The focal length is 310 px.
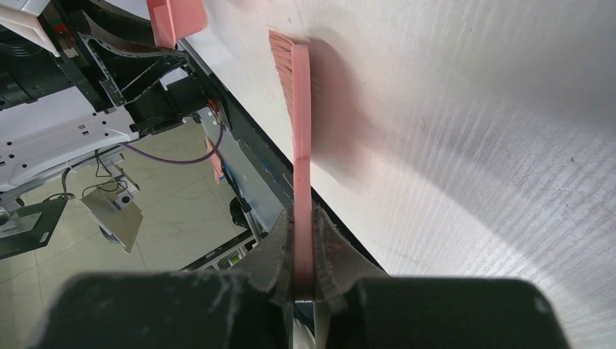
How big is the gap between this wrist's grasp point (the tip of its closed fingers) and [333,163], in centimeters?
11.3

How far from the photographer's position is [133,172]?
3319mm

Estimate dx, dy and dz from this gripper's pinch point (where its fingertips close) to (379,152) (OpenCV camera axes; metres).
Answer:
(0.047, -0.031, 0.041)

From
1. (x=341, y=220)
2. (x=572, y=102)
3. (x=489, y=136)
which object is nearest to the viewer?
(x=572, y=102)

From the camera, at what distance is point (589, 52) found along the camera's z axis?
0.082 meters

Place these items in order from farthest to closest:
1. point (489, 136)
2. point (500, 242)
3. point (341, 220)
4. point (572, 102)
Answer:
point (341, 220) > point (500, 242) > point (489, 136) > point (572, 102)

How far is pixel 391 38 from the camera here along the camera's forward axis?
0.137 m

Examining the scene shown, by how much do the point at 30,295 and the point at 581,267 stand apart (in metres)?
3.756

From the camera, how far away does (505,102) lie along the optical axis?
10.8 centimetres

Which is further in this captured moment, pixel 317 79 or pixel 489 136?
pixel 317 79

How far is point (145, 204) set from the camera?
3.135 metres

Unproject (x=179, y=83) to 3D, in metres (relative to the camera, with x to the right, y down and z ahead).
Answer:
(-0.228, -0.165, 0.568)

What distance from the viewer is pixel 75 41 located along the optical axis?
230 millimetres

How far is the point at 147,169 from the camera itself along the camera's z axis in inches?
131.52

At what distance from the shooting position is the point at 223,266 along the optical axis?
2.864m

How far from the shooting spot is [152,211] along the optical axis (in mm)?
3099

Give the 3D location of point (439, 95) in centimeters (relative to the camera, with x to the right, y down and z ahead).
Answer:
(5.7, -3.3, 13.1)

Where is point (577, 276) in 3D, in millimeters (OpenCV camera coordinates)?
(104, 39, 116)

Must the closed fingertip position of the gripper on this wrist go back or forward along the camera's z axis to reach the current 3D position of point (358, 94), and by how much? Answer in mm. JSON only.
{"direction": "forward", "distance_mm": 31}

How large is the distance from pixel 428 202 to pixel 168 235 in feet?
10.406

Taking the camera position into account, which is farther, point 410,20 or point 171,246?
point 171,246

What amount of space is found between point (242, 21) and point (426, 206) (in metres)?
0.219

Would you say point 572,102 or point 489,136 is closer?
point 572,102

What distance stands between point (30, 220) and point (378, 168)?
1.048 metres

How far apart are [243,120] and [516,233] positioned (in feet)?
1.318

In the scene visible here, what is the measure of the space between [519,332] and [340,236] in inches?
2.98

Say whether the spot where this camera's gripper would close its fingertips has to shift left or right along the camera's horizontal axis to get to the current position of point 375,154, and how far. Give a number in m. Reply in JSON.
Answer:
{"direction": "right", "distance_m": 0.046}
